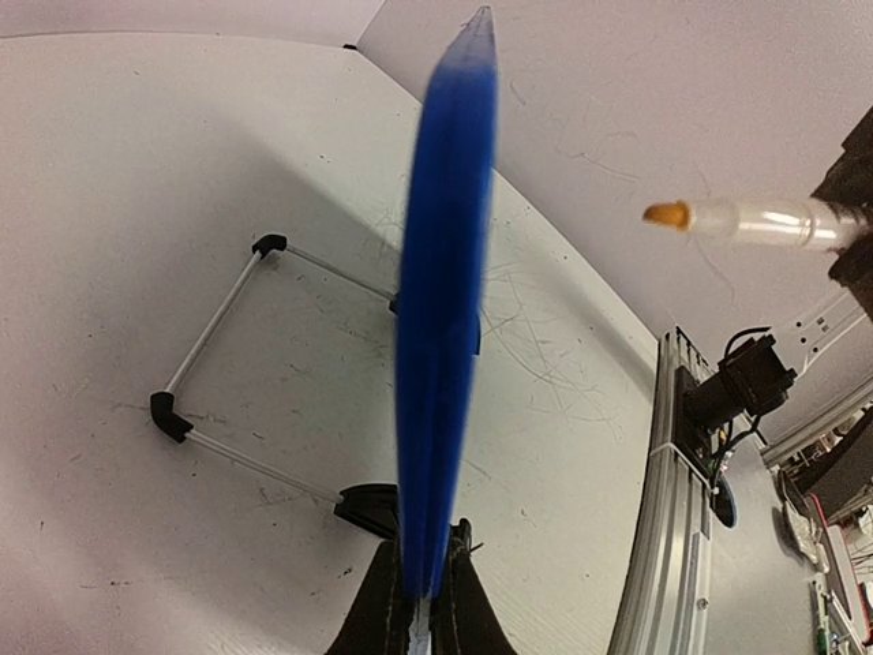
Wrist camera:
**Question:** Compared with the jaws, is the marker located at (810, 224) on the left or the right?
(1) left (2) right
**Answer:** 2

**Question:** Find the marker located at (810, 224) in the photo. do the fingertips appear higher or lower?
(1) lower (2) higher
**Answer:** 1

